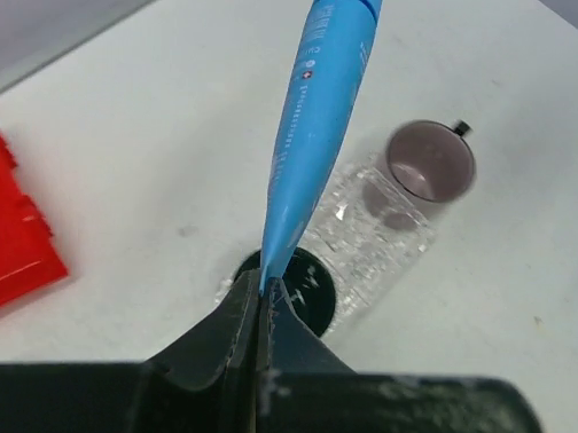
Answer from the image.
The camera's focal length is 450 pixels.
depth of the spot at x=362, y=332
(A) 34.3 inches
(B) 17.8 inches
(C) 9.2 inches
(B)
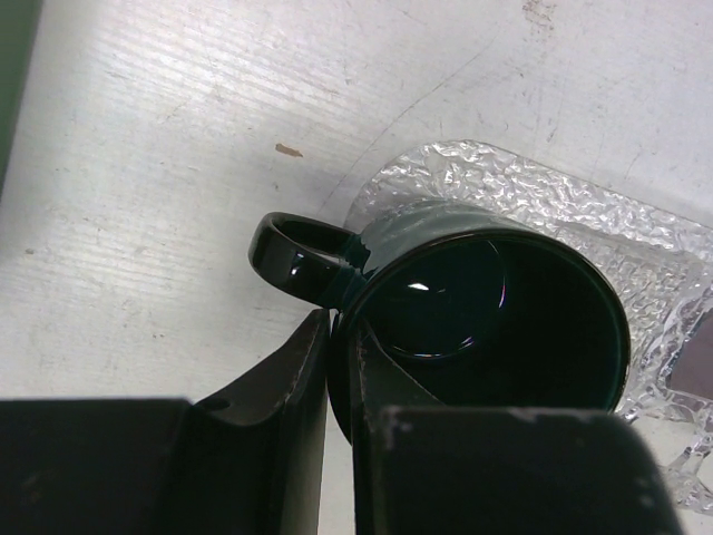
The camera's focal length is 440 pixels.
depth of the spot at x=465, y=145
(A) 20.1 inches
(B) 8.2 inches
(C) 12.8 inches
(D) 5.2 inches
(B)
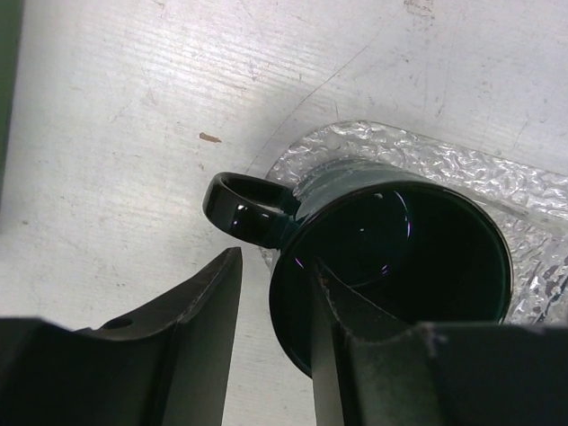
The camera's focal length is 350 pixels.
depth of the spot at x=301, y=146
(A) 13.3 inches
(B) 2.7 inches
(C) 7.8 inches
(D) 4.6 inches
(C)
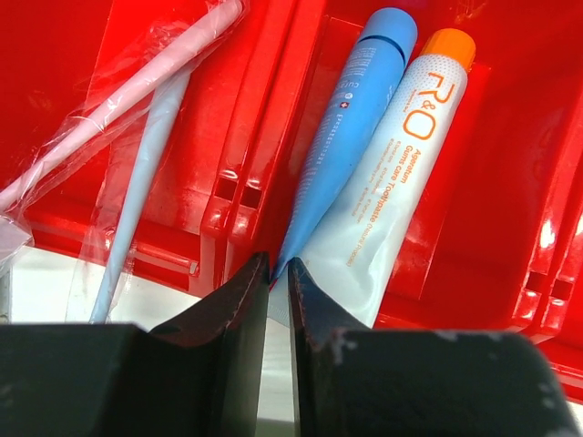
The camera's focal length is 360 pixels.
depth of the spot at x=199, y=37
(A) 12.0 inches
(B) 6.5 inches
(B)
